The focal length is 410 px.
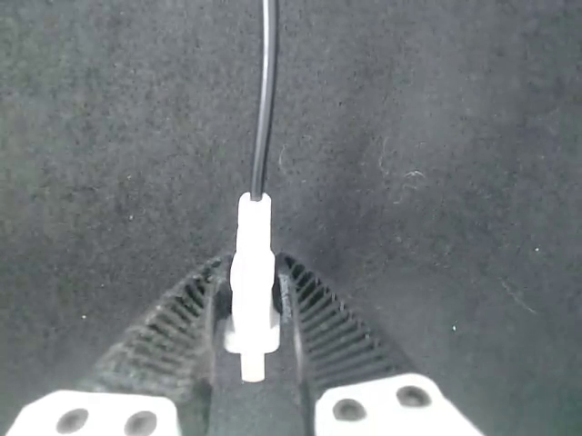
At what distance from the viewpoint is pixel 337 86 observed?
144mm

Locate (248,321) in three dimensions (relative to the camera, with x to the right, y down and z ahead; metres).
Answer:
(-0.010, 0.031, 0.117)

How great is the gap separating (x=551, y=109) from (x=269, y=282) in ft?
0.38

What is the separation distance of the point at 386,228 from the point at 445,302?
3.6 cm

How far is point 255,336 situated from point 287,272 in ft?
0.07

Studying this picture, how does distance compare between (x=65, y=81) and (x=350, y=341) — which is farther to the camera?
(x=65, y=81)

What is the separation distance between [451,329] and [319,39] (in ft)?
0.38

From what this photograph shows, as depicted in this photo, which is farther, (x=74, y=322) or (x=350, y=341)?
(x=74, y=322)

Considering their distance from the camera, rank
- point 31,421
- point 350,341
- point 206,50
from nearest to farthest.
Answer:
1. point 31,421
2. point 350,341
3. point 206,50

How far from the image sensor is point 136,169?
0.15 metres

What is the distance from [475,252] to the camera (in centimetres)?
15.2

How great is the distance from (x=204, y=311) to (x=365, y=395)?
1.68 inches

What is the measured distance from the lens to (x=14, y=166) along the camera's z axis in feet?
0.48

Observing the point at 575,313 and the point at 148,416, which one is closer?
the point at 148,416

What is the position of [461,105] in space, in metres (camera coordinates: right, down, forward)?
(0.061, -0.037, 0.145)

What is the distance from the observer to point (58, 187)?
148 mm

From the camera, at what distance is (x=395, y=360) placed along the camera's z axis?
0.09m

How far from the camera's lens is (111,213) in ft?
0.49

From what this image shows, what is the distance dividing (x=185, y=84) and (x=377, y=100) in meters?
0.07

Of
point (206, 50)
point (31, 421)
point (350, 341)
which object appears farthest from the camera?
point (206, 50)

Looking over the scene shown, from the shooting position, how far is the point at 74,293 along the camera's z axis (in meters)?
0.15

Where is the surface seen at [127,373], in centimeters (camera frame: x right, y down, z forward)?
(-3.1, 3.2, 8.2)

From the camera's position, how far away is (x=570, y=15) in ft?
0.46
